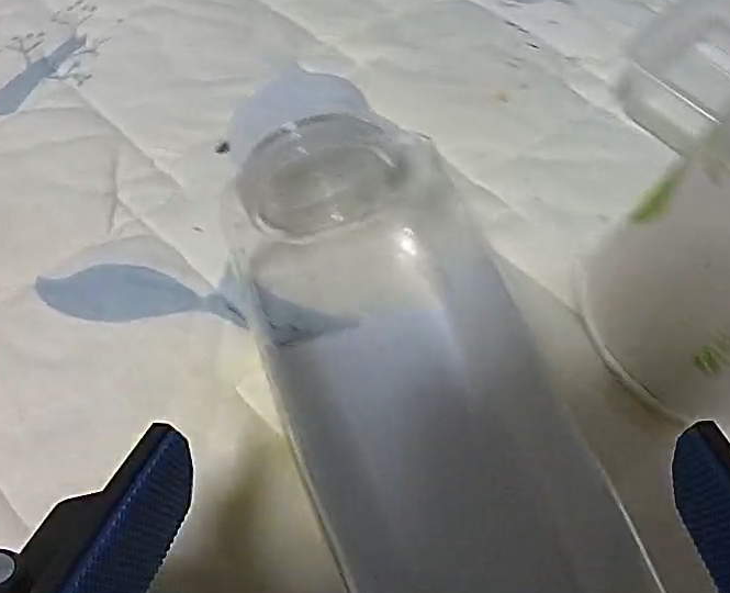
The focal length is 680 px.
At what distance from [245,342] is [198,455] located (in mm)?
32

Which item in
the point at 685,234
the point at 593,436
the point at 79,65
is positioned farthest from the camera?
the point at 79,65

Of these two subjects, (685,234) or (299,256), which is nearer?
(685,234)

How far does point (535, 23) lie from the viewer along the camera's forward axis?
24.3 centimetres

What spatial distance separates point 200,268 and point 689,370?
130 mm

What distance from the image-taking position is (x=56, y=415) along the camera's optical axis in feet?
0.523

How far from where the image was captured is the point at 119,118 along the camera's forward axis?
0.689 feet

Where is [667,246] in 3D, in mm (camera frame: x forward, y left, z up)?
(140, -67, 11)

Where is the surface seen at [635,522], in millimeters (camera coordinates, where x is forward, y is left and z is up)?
(150, -65, -56)

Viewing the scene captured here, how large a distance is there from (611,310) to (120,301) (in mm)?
131

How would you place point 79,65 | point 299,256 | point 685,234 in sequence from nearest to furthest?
point 685,234, point 299,256, point 79,65

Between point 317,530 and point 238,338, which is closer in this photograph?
point 317,530

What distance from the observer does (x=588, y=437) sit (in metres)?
0.161

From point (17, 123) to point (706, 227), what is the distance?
0.215 metres

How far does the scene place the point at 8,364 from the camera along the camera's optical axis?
166 mm

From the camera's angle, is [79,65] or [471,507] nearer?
[471,507]

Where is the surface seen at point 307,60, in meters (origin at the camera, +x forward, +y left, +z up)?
(0.225, 0.021, 0.081)

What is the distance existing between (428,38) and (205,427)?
0.522 feet

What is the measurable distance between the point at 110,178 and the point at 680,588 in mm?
196

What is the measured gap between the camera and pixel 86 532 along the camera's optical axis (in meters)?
0.084

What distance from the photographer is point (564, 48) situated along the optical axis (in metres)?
0.237

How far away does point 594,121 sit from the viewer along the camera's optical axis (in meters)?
0.217

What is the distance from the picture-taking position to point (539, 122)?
215mm
